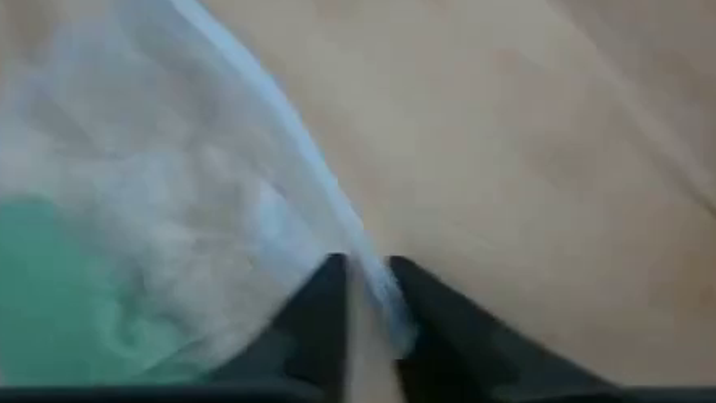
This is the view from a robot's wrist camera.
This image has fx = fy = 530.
Prompt: I need to know if pixel x=623, y=42 is closer than 0.042 metres to the camera.
Response: No

Prompt: Could you check if pixel x=705, y=250 is closer to the camera than 0.04 metres?
Response: No

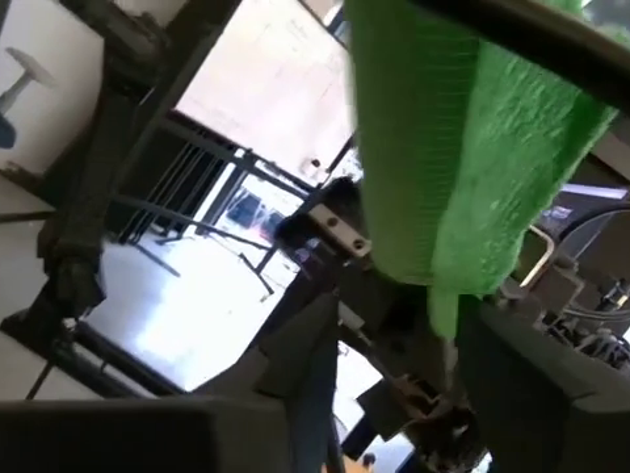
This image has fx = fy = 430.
Prompt: I need to know if pixel x=523, y=291 is closer than 0.26 metres to the camera.
Response: Yes

Prompt: Could you check if pixel x=230, y=111 is closer to the camera than 3 metres?
Response: Yes

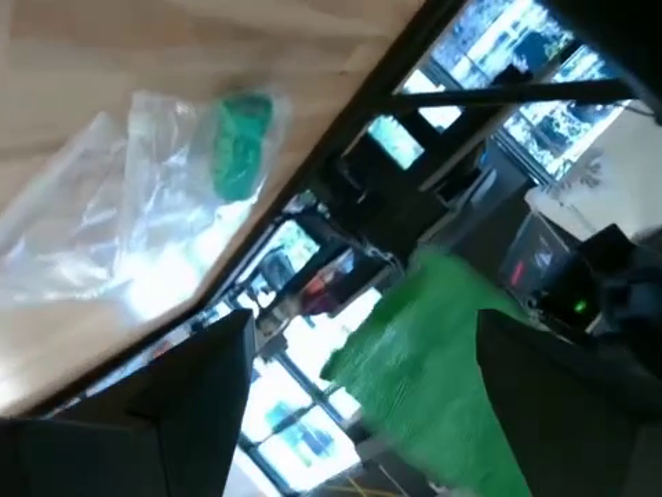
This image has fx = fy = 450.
Prompt: I need to know if pixel x=188, y=420 is closer than 0.042 metres to the camera.
Response: No

Prompt: Could you check if pixel x=122, y=352 is closer to the camera than 0.39 metres?
Response: No

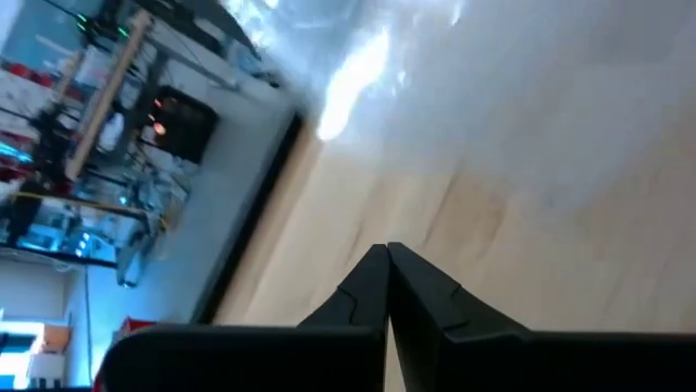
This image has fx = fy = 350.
Prompt: I need to know if pixel x=139, y=28 is closer than 7 metres to the camera.
Response: Yes

Prompt: Could you check if pixel x=45, y=344 is closer to the camera than 6.5 metres?
Response: Yes

